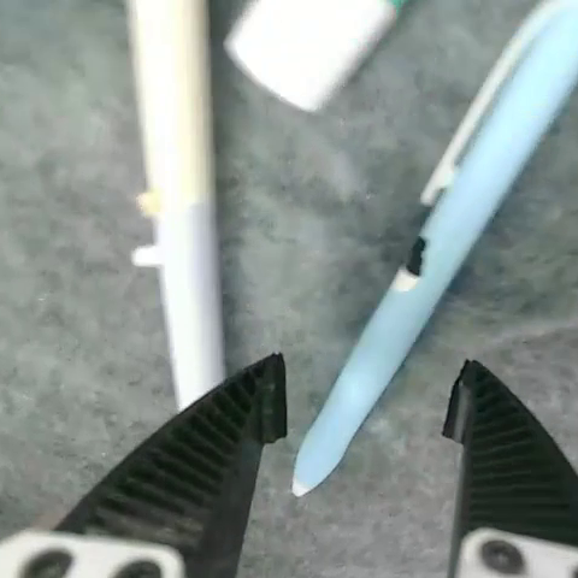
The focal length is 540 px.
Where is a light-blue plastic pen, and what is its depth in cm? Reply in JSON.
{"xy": [464, 205], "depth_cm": 11.1}
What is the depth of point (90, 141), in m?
0.116
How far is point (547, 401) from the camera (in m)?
0.140
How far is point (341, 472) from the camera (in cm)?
15.7
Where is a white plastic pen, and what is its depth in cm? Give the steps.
Position in the image: (176, 181)
Opposite edges: (142, 205), (213, 201)
Apparent size = √((213 − 142)² + (205 − 201)²) = 71 px
Physical size ≈ 1.4 cm
Depth = focal length × physical size ÷ apparent size = 540 × 1.4 ÷ 71 = 10.6 cm
